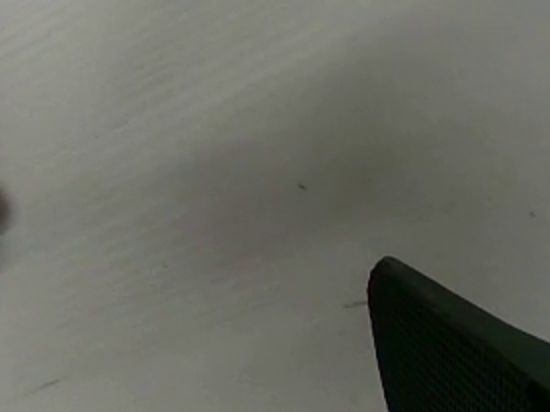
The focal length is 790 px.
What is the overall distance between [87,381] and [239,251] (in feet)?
0.24

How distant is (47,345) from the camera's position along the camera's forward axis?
26.8 cm

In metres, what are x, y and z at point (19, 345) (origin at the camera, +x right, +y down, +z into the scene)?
(-0.090, 0.049, 0.267)

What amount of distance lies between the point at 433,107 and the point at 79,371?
14.9cm

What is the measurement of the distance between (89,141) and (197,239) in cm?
4.7

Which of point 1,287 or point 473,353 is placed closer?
point 473,353

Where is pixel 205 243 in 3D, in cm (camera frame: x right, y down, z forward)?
(-2.3, 1.2, 25.7)

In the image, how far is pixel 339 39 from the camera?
23.6 centimetres

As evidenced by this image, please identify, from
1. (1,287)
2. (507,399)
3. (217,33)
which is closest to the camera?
(507,399)

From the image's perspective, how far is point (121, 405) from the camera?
0.28 meters

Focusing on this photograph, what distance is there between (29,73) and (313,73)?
8.7cm

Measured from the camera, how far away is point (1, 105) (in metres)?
0.24

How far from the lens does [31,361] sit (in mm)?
270

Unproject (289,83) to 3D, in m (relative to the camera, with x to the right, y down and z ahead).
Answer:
(0.004, -0.037, 0.240)

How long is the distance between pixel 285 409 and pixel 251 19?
0.14m

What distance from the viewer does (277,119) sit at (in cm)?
24.3

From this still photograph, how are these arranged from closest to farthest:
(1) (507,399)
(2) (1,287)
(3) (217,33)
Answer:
(1) (507,399)
(3) (217,33)
(2) (1,287)

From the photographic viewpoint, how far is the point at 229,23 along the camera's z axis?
0.762ft

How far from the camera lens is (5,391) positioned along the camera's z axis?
27.3 cm

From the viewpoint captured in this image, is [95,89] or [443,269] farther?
[443,269]

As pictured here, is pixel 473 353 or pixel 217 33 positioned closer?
pixel 473 353

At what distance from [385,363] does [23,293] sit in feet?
0.51

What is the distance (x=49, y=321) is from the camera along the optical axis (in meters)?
0.27
